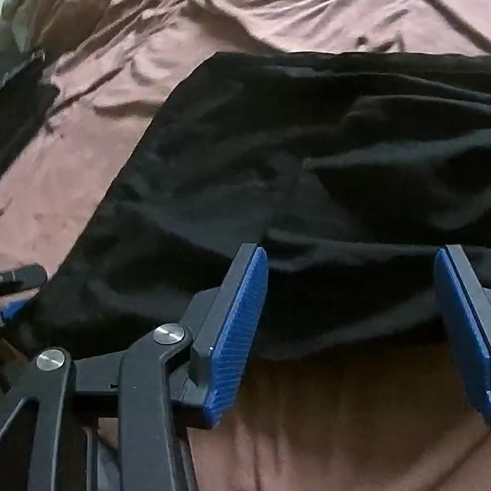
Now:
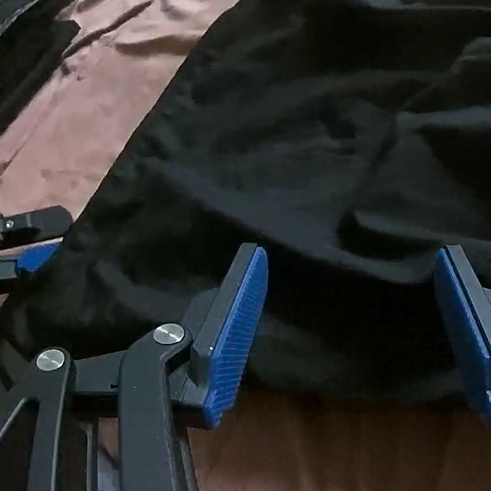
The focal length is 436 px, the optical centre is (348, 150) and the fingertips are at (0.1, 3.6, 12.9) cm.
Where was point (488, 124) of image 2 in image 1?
[359, 163]
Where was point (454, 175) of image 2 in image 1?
[336, 200]
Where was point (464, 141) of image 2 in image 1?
[343, 176]
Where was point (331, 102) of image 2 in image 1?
[261, 153]
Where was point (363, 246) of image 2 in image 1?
[272, 251]
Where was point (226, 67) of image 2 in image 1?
[183, 127]
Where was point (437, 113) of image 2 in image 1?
[328, 157]
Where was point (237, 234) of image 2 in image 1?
[194, 254]
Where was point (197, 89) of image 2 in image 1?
[161, 147]
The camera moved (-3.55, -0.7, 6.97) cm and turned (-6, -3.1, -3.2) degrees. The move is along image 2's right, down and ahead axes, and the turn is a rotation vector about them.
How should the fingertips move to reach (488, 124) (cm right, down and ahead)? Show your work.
In image 1: (359, 163)
Lens distortion: small
Without the rotation = (359, 163) rotated by (6, 3.1, 3.2) degrees = (383, 119)
Shift in x = 383 − 488 = -105 px
Pixels from centre = 383 − 348 = 35 px
Depth = (focal length × move right − pixels from centre × move ahead) ÷ shift = (436 × (-3.55) − 35 × 6.97) ÷ (-105) = (-1547.8 − 243.95) ÷ (-105) = -1791.75 ÷ (-105) = 17.1 cm
Right of the camera ≈ 5.7 cm
Down from the camera ≈ -1.0 cm
Offset = (right, down, depth) − fingertips = (5.7, -1.0, 17.1) − (0.1, 3.6, 12.9) = (5.6, -4.6, 4.2) cm
Would closing now pinch that exact spot? no
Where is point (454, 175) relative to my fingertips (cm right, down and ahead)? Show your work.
In image 1: (336, 200)
Lens distortion: small
Without the rotation = (336, 200) rotated by (6, 3.1, 3.2) degrees = (358, 154)
Shift in x = 358 − 454 = -96 px
Pixels from centre = 358 − 348 = 10 px
Depth = (focal length × move right − pixels from centre × move ahead) ÷ shift = (436 × (-3.55) − 10 × 6.97) ÷ (-96) = (-1547.8 − 69.7) ÷ (-96) = -1617.5 ÷ (-96) = 16.8 cm
Right of the camera = (x − centre x) × depth ÷ focal length = (454 − 348) × 16.8 ÷ 436 = 4.1 cm
Down from the camera = (y − centre y) × depth ÷ focal length = (175 − 150) × 16.8 ÷ 436 = 1.0 cm
Offset = (right, down, depth) − fingertips = (4.1, 1.0, 16.8) − (0.1, 3.6, 12.9) = (4.0, -2.6, 3.9) cm
Would closing now pinch that exact spot? no
